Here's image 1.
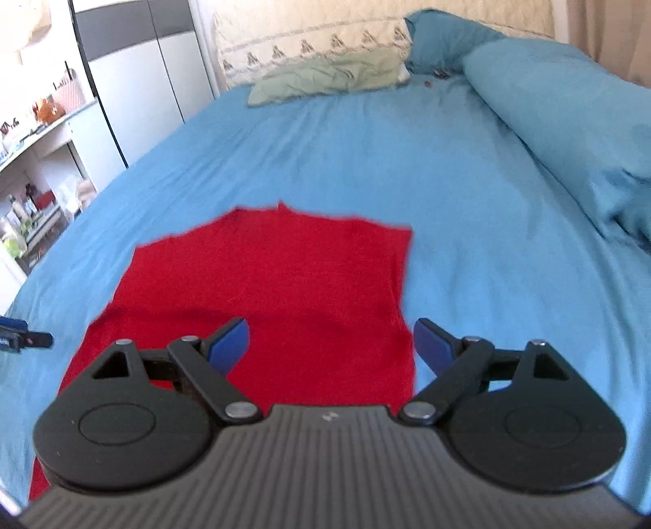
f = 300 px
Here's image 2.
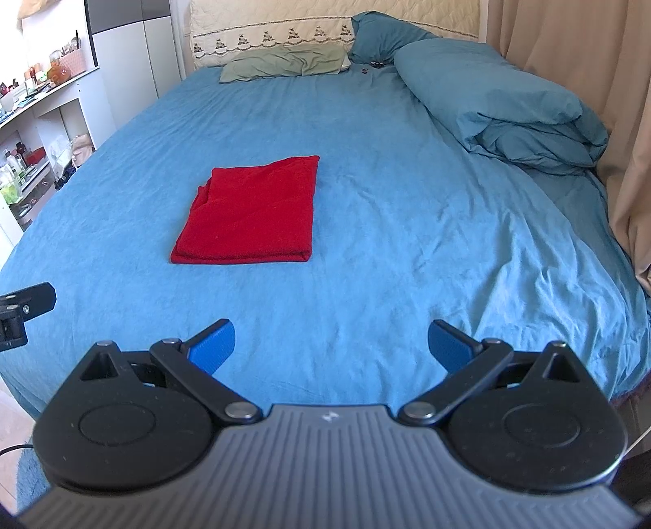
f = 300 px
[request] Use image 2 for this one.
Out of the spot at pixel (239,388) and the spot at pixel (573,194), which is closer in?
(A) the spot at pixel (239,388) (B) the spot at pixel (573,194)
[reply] (A) the spot at pixel (239,388)
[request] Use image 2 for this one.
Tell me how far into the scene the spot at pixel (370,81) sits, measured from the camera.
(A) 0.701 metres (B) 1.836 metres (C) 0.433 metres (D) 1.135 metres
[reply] (D) 1.135 metres
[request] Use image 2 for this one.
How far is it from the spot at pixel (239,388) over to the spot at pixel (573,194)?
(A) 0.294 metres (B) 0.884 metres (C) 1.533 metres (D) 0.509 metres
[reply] (B) 0.884 metres
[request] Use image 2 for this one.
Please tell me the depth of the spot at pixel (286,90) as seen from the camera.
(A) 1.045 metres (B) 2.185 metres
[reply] (A) 1.045 metres
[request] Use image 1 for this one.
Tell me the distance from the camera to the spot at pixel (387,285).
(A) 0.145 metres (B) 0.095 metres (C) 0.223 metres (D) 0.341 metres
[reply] (D) 0.341 metres
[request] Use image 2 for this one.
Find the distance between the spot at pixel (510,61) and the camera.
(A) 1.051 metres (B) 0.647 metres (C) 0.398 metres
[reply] (A) 1.051 metres
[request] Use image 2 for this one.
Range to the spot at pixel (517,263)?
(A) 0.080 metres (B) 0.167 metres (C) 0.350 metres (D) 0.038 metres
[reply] (C) 0.350 metres
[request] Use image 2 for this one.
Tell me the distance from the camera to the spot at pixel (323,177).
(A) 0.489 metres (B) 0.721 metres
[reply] (A) 0.489 metres
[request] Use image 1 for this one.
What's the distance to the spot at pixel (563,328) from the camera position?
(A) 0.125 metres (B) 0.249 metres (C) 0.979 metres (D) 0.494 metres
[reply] (B) 0.249 metres
